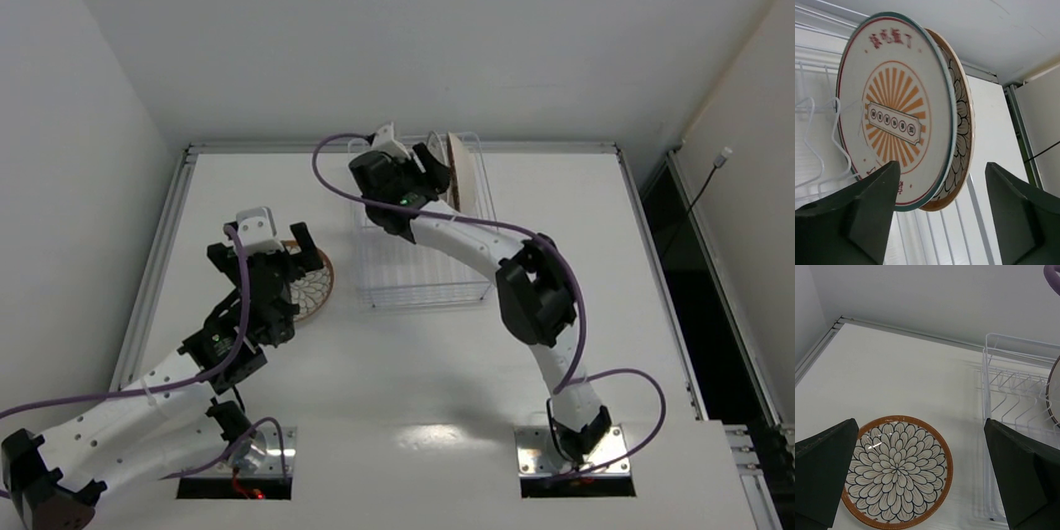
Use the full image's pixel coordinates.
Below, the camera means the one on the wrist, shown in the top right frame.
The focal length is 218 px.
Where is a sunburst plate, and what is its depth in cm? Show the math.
Pixel: (896, 110)
Endpoints: (891, 12), (903, 210)
Size in pixels = √((903 − 891)² + (210 − 12)²) = 198 px
True size ≈ 19.8 cm
Distance = focal length × true size ÷ size in pixels = 218 × 19.8 ÷ 198 = 21.8 cm
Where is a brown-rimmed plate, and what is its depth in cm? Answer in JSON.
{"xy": [961, 127], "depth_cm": 19.6}
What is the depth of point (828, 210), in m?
0.067
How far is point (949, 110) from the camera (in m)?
0.183
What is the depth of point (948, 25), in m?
0.491
